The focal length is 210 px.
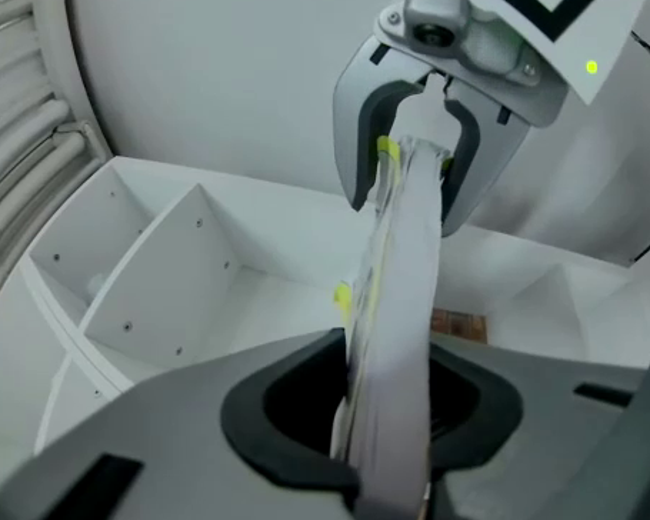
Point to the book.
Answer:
(399, 292)

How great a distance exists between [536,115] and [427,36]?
0.066 meters

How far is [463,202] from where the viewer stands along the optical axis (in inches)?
4.25

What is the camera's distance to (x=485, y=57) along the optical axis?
0.051 meters

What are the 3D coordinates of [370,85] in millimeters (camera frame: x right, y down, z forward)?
(21, -93, 90)

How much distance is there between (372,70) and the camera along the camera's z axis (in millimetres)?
85

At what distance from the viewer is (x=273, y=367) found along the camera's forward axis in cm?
7.7

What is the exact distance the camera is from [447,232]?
12.7 centimetres

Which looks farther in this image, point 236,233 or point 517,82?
point 236,233

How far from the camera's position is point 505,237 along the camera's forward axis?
23.8cm

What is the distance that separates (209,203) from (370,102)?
33.5cm

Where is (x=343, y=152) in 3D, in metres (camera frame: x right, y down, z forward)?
(0.010, -0.068, 0.125)

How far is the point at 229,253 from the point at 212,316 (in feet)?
0.410

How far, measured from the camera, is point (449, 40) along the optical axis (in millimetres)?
54

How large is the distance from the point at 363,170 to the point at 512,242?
272 mm

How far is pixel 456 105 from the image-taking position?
0.257ft

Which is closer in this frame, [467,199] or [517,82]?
[517,82]

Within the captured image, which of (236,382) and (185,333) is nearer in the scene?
(236,382)
